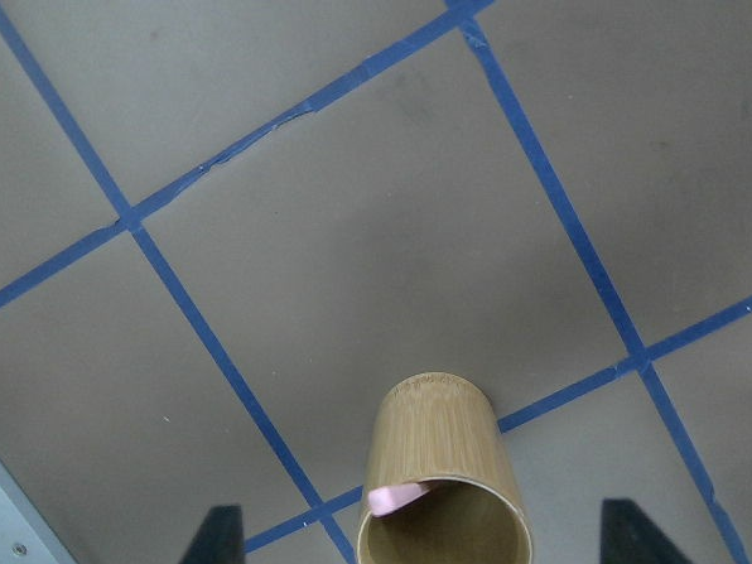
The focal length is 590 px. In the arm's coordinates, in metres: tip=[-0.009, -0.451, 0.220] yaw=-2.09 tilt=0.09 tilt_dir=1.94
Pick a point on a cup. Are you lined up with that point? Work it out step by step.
Cup: at (454, 548)
Where the gripper would land: (413, 329)
Offset right in the picture ≈ 0.022 m
Offset up in the picture ≈ -0.106 m
Picture right, in the arm's axes = (cos(yaw), sin(yaw)) = (cos(-2.09), sin(-2.09)) = (-0.496, -0.868)
Picture up, in the arm's axes = (-sin(yaw), cos(yaw)) = (0.868, -0.496)
Move = offset right × picture right + offset up × picture up = 0.022 × (-0.496, -0.868) + (-0.106) × (0.868, -0.496) = (-0.103, 0.033) m
Goal = tip + move = (-0.009, -0.451) + (-0.103, 0.033) = (-0.112, -0.418) m
Length of the move = √((-0.103)² + 0.033²) = 0.108 m
Lined up (within 0.02 m)? 0.108 ≥ 0.02, so no
